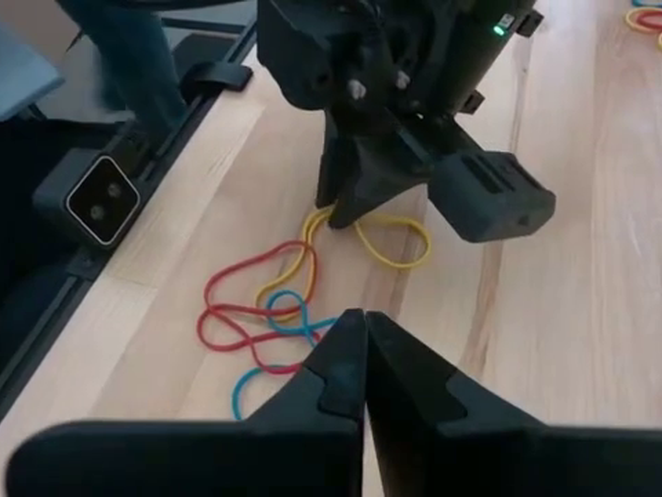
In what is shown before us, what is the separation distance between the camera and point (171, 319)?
0.829ft

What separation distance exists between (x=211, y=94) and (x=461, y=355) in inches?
10.87

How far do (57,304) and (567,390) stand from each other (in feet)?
0.930

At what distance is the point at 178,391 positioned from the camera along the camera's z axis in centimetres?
22.9

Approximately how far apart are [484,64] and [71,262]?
10.24 inches

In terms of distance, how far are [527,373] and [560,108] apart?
19.6cm

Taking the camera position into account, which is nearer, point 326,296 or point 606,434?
point 606,434

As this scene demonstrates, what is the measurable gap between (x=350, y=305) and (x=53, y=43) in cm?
213.0

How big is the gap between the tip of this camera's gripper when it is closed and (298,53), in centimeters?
10.9

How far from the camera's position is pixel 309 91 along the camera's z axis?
6.60 inches

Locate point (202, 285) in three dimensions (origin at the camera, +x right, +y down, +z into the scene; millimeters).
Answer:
(-76, 22, 263)

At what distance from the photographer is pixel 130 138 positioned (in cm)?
29.3

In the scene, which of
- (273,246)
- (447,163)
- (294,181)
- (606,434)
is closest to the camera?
(606,434)

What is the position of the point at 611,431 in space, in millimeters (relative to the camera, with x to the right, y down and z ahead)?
(22, 14, 35)

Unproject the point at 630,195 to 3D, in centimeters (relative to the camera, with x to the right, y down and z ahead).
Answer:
(17.9, -3.2, 26.6)

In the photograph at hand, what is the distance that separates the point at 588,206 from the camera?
0.870 ft

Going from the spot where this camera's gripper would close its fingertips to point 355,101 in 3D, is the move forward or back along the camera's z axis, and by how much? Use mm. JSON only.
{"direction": "forward", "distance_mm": 72}

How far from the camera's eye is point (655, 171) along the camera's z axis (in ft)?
0.899

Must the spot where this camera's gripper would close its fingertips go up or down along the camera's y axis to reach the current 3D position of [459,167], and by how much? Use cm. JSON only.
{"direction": "up", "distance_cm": 5.1}

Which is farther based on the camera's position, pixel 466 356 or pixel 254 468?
pixel 466 356

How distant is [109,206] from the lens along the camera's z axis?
0.882 ft

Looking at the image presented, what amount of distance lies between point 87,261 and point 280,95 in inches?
7.32

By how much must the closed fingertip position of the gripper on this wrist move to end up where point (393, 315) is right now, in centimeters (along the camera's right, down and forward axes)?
(2.4, 1.7, 13.1)

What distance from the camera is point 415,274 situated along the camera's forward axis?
25.2cm

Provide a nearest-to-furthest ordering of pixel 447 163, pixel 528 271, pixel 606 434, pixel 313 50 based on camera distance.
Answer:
pixel 606 434 → pixel 313 50 → pixel 447 163 → pixel 528 271

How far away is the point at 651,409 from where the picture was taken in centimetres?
20.2
